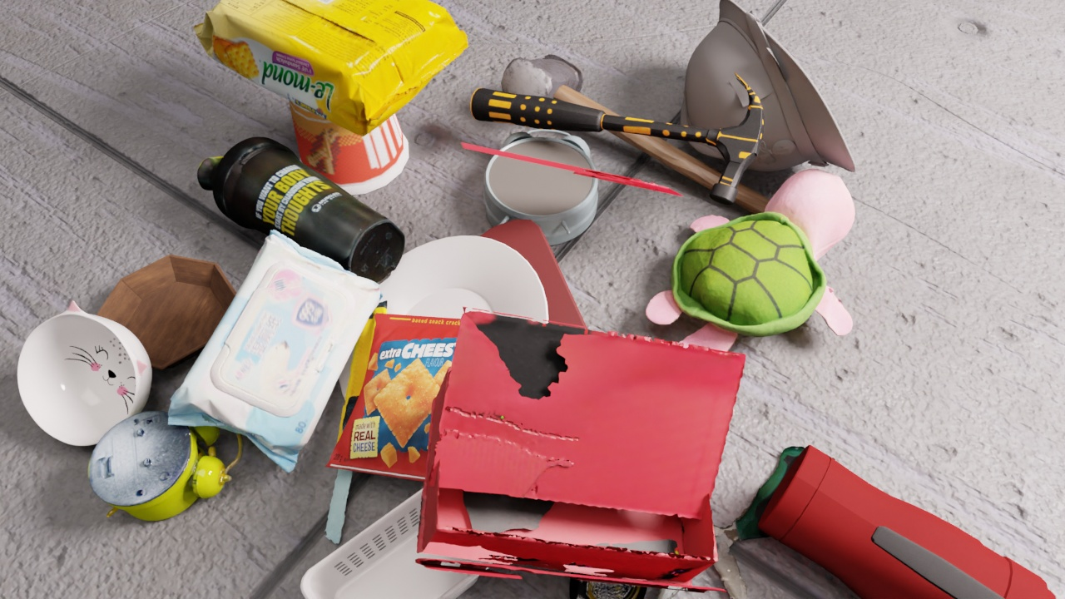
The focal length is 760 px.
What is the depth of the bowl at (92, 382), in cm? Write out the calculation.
Edges: (28, 413), (135, 335)
Real size across the line of sight ≈ 11.7 cm
Apparent size = sqrt((135 - 28)^2 + (413 - 335)^2) = 132 px
Depth = focal length * real size / apparent size = 760 * 11.7 / 132 = 67.4 cm
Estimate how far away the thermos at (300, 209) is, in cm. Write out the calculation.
Edges: (209, 157), (388, 276)
Real size across the line of sight ≈ 21.4 cm
Apparent size = sqrt((388 - 209)^2 + (276 - 157)^2) = 215 px
Depth = focal length * real size / apparent size = 760 * 21.4 / 215 = 75.6 cm
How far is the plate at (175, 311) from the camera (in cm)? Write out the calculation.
Edges: (215, 263), (140, 342)
Real size across the line of sight ≈ 10.6 cm
Apparent size = sqrt((215 - 140)^2 + (342 - 263)^2) = 109 px
Depth = focal length * real size / apparent size = 760 * 10.6 / 109 = 73.9 cm
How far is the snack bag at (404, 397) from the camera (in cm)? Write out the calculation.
Edges: (417, 316), (376, 474)
Real size across the line of sight ≈ 13.8 cm
Apparent size = sqrt((417 - 376)^2 + (474 - 316)^2) = 163 px
Depth = focal length * real size / apparent size = 760 * 13.8 / 163 = 64.3 cm
